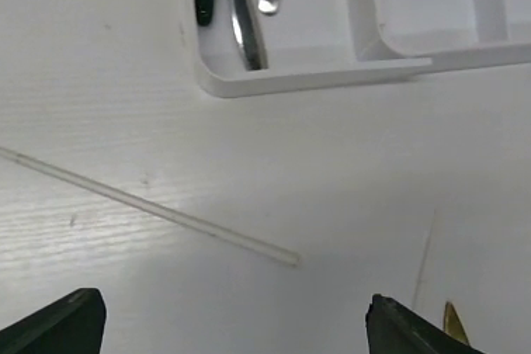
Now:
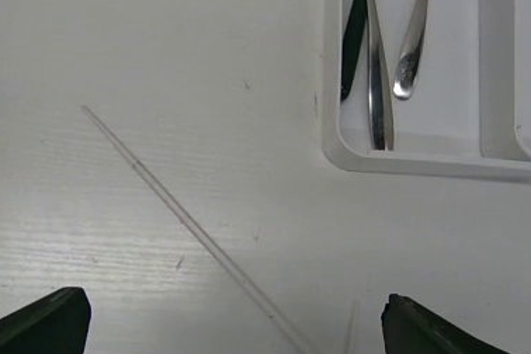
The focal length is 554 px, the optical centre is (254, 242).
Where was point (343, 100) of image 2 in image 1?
[205, 29]
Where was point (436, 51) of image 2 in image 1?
out of view
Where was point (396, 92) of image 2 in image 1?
[262, 8]
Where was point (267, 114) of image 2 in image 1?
[133, 53]
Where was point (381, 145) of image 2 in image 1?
[256, 64]
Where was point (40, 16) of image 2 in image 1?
out of view
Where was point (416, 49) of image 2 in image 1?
out of view
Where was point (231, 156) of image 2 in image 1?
[104, 103]
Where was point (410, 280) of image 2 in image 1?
[306, 196]
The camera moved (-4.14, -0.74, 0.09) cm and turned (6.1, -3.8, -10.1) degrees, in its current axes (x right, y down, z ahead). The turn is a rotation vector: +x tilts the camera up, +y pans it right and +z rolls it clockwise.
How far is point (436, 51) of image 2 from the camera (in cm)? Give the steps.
In image 1: out of view, so can't triangulate
Depth by eye ≈ 35.9 cm
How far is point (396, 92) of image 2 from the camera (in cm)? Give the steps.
In image 1: (262, 8)
Lens distortion: small
Without the rotation = (262, 8) rotated by (-6.1, 3.8, 10.1) degrees = (332, 81)
Shift in x = 332 − 396 = -64 px
Pixels from centre = 332 − 254 = 78 px
Depth = (focal length × move right − pixels from centre × move ahead) ÷ shift = (554 × (-4.14) − 78 × 0.09) ÷ (-64) = (-2293.56 − 7.02) ÷ (-64) = -2300.58 ÷ (-64) = 35.9 cm
